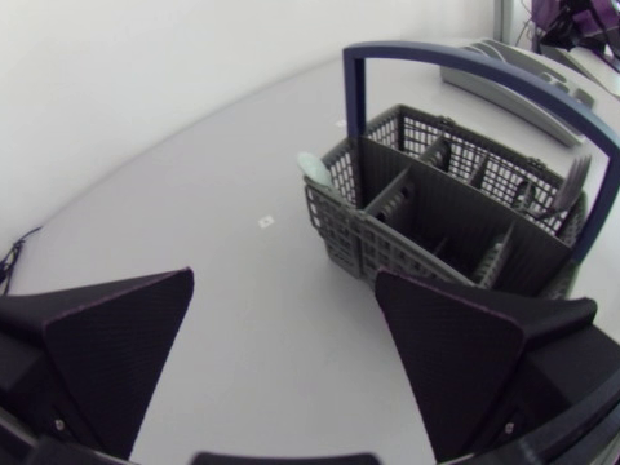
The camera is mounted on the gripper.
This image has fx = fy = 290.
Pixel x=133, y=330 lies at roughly 6.3 centimeters from the camera.
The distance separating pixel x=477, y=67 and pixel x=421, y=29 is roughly 91.9 centimeters.
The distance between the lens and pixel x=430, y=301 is 6.9 centimeters.
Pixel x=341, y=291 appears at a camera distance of 29.8 centimeters.
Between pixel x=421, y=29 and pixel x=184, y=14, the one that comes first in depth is pixel x=184, y=14.
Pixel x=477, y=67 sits 12.5 centimeters from the camera.
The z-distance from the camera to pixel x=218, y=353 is 27.6 centimeters.
